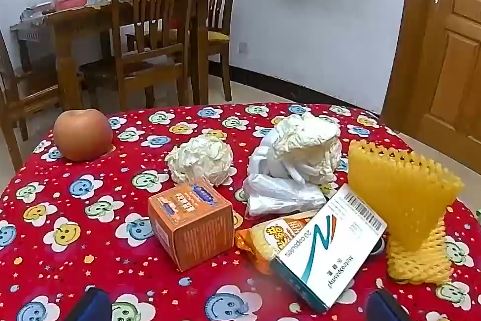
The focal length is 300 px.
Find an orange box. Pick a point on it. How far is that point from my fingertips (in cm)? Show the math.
Where the fingertips would meet: at (240, 282), depth: about 13.1 cm
Orange box: at (192, 224), depth: about 20.1 cm
Ahead = object depth - fingertip depth = 20.1 - 13.1 = 7.0 cm
Right of the fingertips: about -3.2 cm
Down from the fingertips: about -2.1 cm
Distance = sqrt(ahead^2 + right^2 + down^2) = sqrt(7.0^2 + (-3.2)^2 + (-2.1)^2) = 8.0 cm
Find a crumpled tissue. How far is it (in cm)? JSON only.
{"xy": [199, 160], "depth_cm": 26.6}
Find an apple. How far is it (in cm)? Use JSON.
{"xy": [84, 133], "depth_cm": 31.8}
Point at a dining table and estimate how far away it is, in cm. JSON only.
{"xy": [66, 50], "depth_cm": 90.1}
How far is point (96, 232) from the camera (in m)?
0.246
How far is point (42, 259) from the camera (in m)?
0.218
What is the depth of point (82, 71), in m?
1.222
